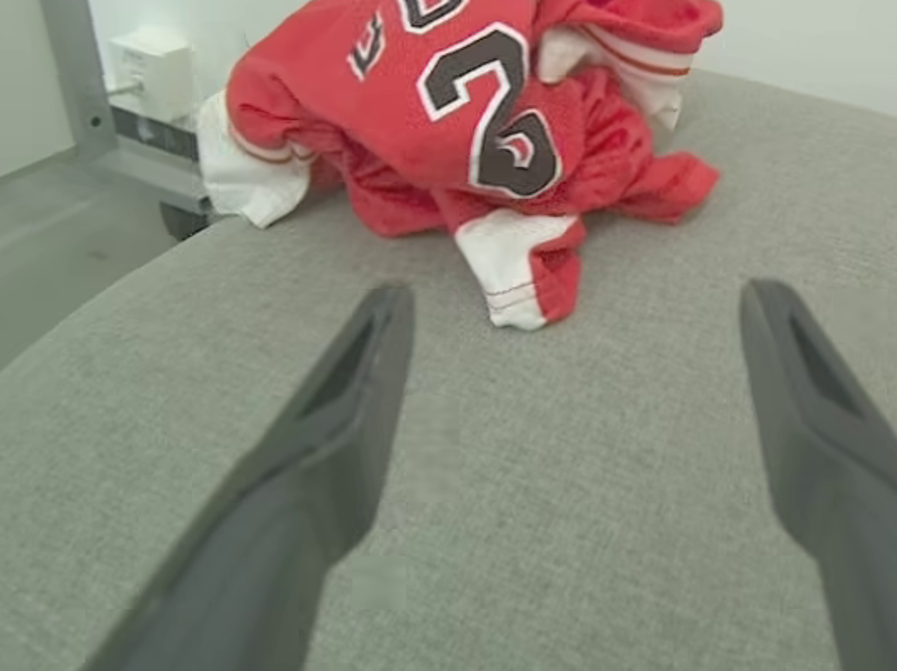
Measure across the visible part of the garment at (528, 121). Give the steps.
Real size ≈ 19.5 cm
Edge pixels: (284, 22), (706, 194)
Size in the image = √((706 - 284)² + (194 - 22)²) = 456 px
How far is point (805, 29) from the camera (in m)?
0.68
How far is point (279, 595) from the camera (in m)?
0.07
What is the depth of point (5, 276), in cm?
86.4
